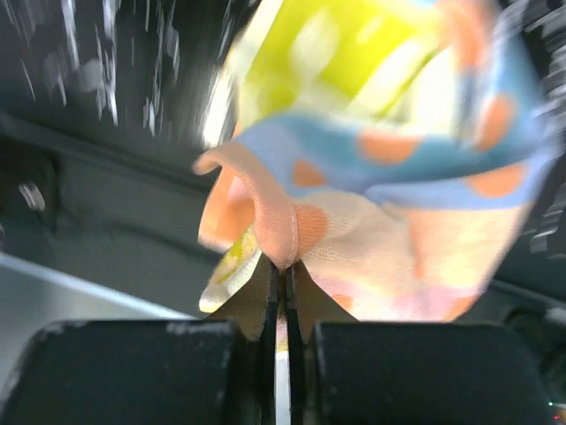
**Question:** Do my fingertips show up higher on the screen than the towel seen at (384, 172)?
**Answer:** Nope.

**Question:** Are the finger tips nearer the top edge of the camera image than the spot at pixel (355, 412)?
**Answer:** Yep.

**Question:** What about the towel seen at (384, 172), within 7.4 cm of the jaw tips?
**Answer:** Nope.

